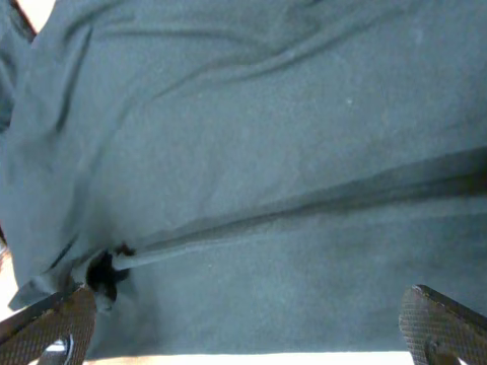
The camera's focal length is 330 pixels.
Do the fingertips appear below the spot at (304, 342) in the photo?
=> No.
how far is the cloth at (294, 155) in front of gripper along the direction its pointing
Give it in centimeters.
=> 12.7 centimeters.
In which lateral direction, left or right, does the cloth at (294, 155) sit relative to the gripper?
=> Right.
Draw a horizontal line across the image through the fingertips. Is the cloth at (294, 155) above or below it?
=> Above.
